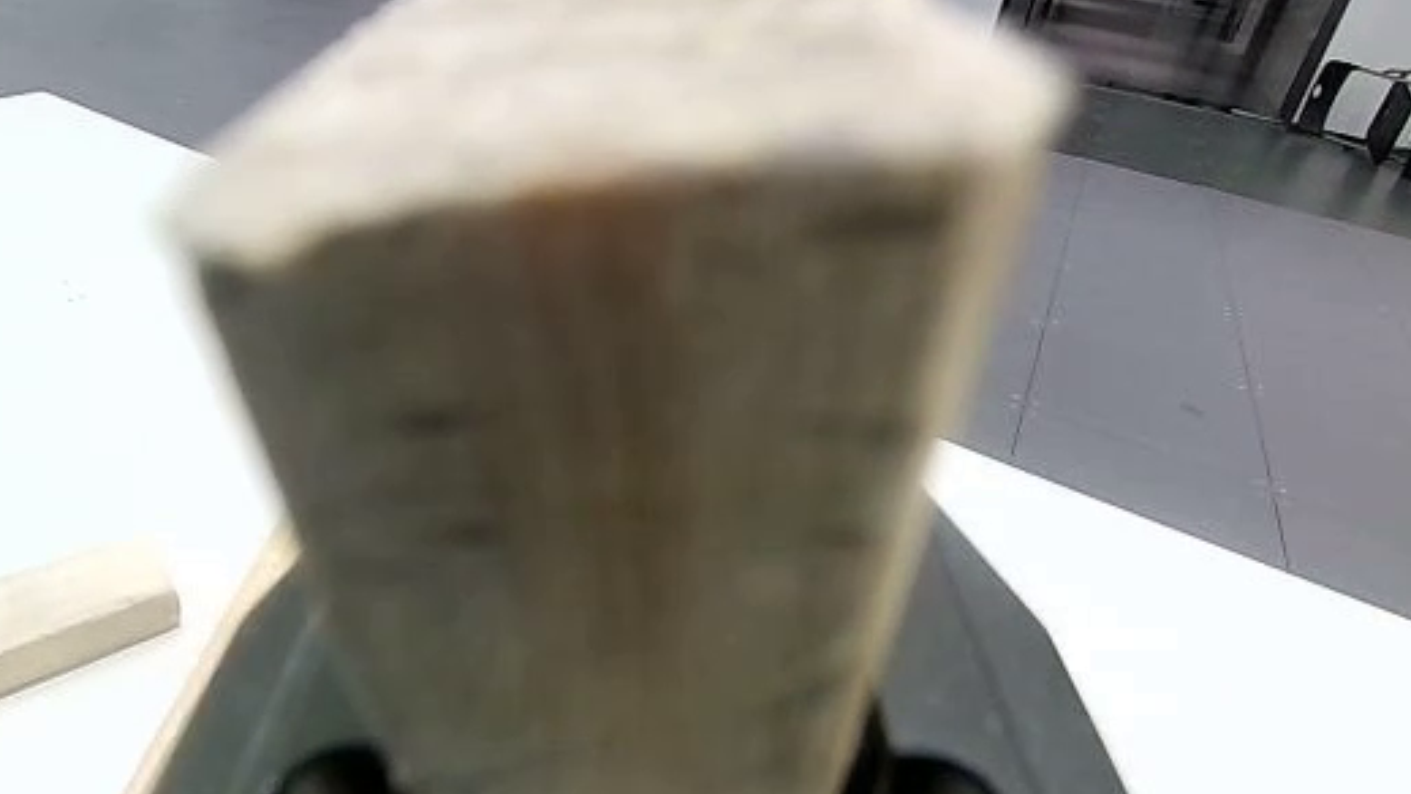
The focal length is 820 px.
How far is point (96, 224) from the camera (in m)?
0.51
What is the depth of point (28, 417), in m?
0.36
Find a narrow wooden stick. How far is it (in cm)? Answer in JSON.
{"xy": [604, 267], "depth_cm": 4.1}
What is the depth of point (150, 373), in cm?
39.1
